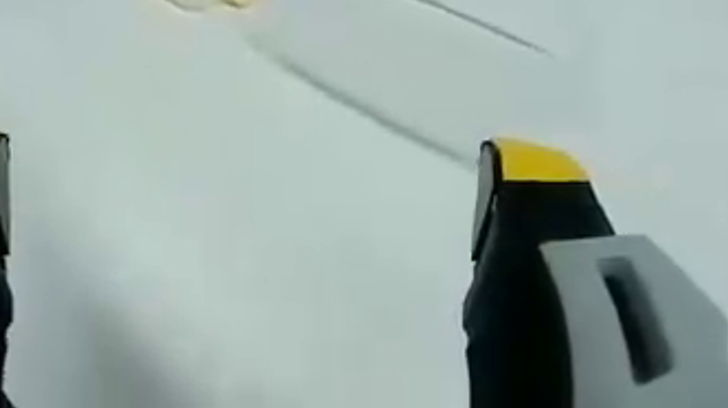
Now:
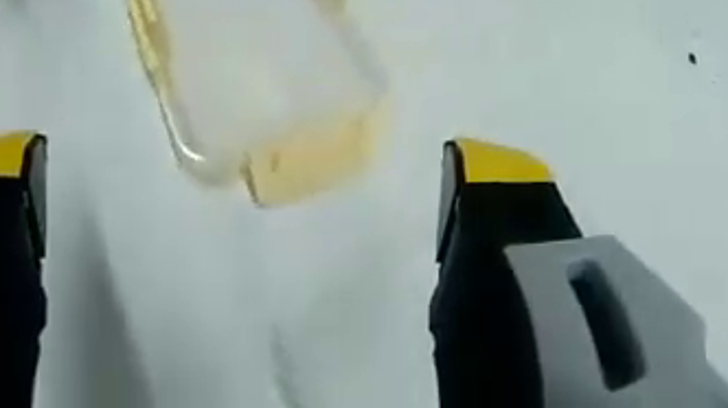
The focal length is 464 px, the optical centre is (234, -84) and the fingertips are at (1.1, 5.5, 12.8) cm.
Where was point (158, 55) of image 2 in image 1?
out of view
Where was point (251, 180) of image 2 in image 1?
out of view
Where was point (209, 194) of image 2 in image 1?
[202, 14]
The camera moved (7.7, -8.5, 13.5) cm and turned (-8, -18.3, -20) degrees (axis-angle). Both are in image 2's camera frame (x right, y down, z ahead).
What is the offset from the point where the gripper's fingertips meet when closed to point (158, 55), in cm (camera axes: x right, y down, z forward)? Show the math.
In image 1: out of view, so can't triangulate
Estimated depth ~ 20.8 cm
Right of the camera ~ -3.5 cm
Down from the camera ~ 6.5 cm
From the fingertips = (right, down, depth) - fingertips = (-3.5, 6.5, 20.8) - (1.1, 5.5, 12.8) = (-4.6, 1.0, 8.0) cm
Between the fingers? no
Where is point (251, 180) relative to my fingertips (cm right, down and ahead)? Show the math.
In image 1: out of view, so can't triangulate
Estimated depth ~ 17.5 cm
Right of the camera ~ 0.7 cm
Down from the camera ~ 11.3 cm
From the fingertips = (right, down, depth) - fingertips = (0.7, 11.3, 17.5) - (1.1, 5.5, 12.8) = (-0.4, 5.8, 4.7) cm
Between the fingers? no
